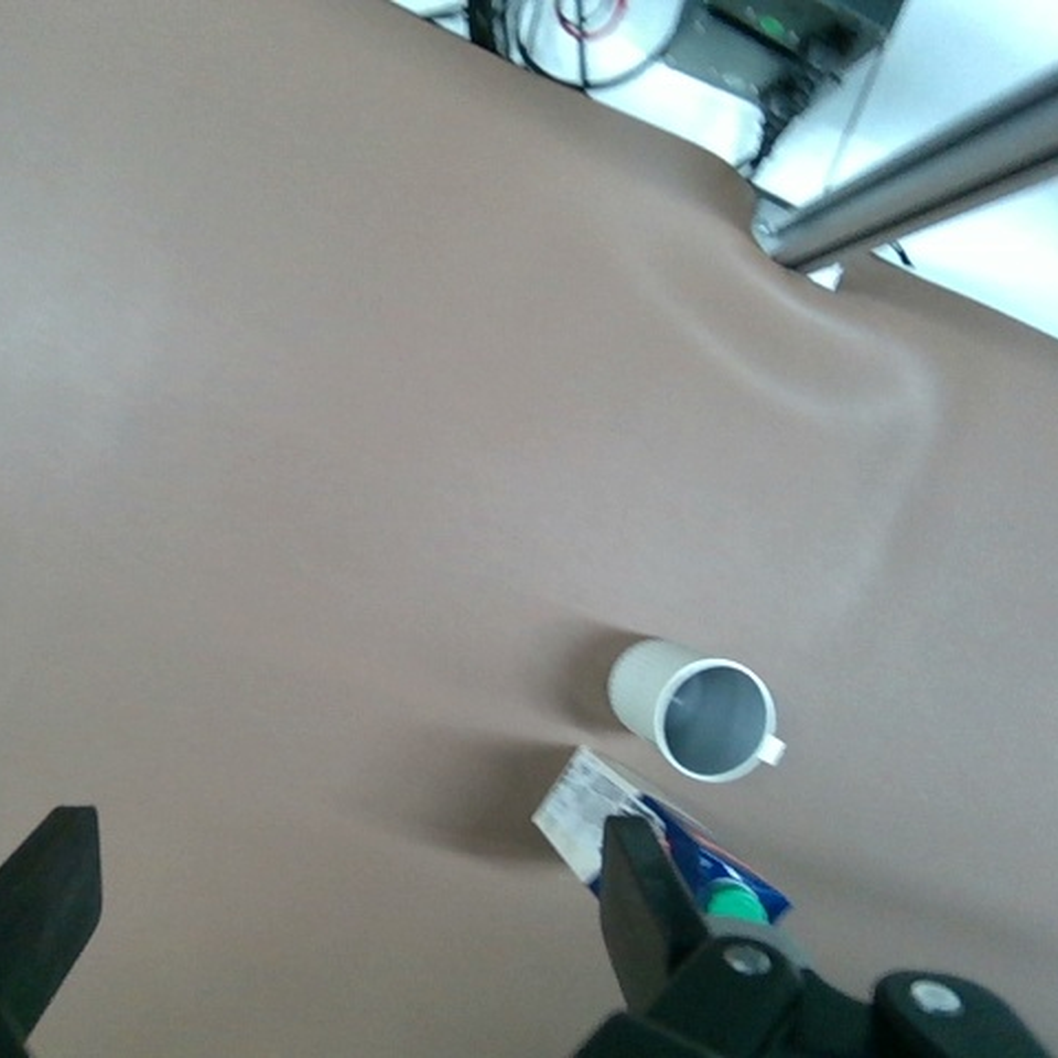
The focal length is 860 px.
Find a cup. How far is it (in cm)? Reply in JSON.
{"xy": [699, 706], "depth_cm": 65.6}
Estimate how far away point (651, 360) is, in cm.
65.0
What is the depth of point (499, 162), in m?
0.63
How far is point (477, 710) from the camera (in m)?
0.65
